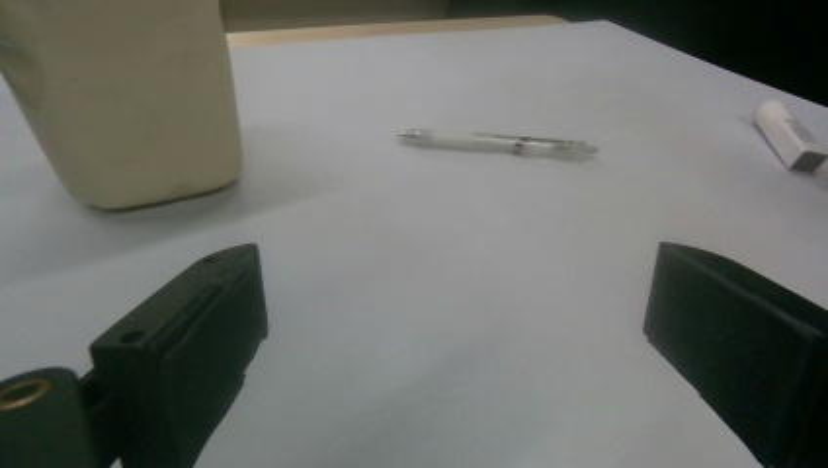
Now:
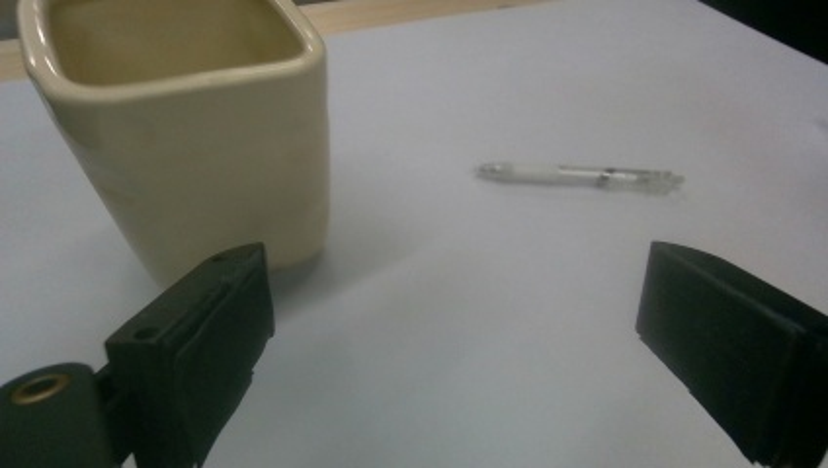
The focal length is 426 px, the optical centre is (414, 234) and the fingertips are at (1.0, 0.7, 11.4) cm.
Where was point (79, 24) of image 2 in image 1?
out of view
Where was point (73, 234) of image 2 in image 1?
[3, 167]
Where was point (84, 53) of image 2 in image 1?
out of view
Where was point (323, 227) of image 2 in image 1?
[236, 164]
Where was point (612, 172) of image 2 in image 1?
[526, 140]
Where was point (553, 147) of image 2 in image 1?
[475, 123]
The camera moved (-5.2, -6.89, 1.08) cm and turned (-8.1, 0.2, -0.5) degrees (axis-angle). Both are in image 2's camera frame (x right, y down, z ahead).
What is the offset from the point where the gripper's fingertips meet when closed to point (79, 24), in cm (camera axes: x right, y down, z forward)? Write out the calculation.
Match in image 1: out of view, so can't triangulate
Estimated depth ~ 14.8 cm
Right of the camera ~ -11.8 cm
Down from the camera ~ -7.4 cm
Offset = (right, down, depth) - fingertips = (-11.8, -7.4, 14.8) - (1.0, 0.7, 11.4) = (-12.8, -8.1, 3.4) cm
Between the fingers? no
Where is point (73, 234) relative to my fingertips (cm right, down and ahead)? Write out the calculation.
Match in image 1: (3, 167)
Lens distortion: small
With the camera's turn undone = (3, 167) rotated by (8.1, -0.2, 0.5) degrees = (-13, 99)
Disparity in y = 99 - 234 = -135 px
Pixels from centre = 99 - 234 = -135 px
Depth = (focal length * move down - pixels from centre * move ahead) / disparity = (426 * (-6.89) - (-135) * 1.08) / (-135) = (-2935.14 - (-145.8)) / (-135) = -2789.34 / (-135) = 20.7 cm
Right of the camera ~ -16.8 cm
Down from the camera ~ 0.0 cm
Offset = (right, down, depth) - fingertips = (-16.8, 0.0, 20.7) - (1.0, 0.7, 11.4) = (-17.8, -0.7, 9.3) cm
Between the fingers? no
